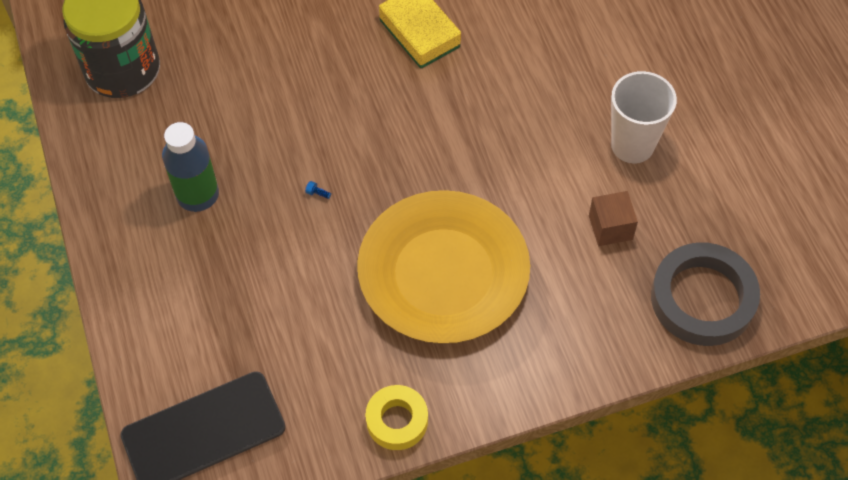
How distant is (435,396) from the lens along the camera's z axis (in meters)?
1.314

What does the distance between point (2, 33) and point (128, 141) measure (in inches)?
42.59

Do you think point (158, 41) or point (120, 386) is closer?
point (120, 386)

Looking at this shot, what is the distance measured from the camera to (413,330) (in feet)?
4.367

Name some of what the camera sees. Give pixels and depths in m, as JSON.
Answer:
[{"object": "bottle", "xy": [189, 168], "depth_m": 1.351}]

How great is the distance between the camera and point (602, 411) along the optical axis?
1.317m

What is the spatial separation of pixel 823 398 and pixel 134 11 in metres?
1.246

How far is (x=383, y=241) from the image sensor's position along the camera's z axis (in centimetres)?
138.8

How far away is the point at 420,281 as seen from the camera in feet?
4.509

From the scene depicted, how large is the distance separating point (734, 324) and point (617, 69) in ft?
1.167

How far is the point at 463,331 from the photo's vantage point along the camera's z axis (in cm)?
133.2

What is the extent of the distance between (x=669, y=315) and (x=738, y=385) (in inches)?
30.74

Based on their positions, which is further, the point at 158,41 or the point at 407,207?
the point at 158,41

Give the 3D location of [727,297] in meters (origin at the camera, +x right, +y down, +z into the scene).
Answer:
(0.322, 0.061, 1.366)

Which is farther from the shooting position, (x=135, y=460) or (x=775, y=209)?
(x=775, y=209)

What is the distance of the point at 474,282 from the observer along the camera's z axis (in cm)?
137.3

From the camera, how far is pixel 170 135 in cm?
133.3

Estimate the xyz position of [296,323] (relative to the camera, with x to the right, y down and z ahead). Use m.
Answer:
(-0.134, 0.088, 1.356)
